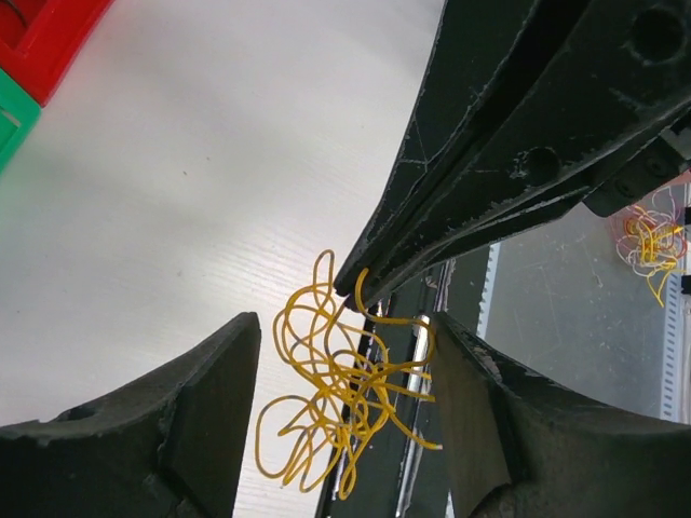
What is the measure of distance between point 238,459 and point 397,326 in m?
0.293

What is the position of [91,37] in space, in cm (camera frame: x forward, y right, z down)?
(30.4, -16.6, -14.5)

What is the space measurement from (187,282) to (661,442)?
0.306m

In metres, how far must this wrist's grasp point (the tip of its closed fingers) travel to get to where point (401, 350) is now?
0.261

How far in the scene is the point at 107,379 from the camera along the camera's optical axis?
284mm

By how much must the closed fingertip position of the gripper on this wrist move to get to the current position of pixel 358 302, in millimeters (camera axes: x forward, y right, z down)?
(-5, 5, -6)

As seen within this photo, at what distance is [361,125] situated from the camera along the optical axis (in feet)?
1.343

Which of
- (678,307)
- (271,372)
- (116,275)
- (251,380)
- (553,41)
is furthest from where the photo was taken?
(678,307)

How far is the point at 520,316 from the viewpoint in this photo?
482mm

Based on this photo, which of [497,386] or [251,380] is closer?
[497,386]

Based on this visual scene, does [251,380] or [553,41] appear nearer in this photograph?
[553,41]

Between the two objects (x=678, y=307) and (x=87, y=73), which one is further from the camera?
(x=678, y=307)

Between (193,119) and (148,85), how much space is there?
3.6cm

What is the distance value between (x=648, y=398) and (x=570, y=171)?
2.095 ft

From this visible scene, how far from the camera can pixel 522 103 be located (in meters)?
0.091

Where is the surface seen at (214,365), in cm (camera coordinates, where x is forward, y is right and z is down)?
(9.8, -2.7, 2.2)

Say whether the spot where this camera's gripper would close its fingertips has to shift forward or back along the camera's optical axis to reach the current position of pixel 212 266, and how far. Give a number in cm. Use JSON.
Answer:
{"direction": "forward", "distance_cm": 17.7}

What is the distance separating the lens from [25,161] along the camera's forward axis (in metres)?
0.277

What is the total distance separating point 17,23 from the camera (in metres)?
0.276

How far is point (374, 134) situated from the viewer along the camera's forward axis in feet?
1.364

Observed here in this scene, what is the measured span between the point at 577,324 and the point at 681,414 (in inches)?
10.34

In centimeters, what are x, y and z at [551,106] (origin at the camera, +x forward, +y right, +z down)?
(8.7, 3.8, -2.9)

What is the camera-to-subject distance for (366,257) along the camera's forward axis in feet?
0.448

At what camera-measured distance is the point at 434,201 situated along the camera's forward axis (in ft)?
0.381

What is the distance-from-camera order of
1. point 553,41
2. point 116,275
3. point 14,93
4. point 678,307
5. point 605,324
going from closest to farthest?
point 553,41, point 14,93, point 116,275, point 605,324, point 678,307

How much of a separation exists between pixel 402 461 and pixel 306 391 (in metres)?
0.107

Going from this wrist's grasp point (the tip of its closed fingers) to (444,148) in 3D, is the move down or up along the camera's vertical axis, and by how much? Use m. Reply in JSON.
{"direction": "up", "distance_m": 0.045}
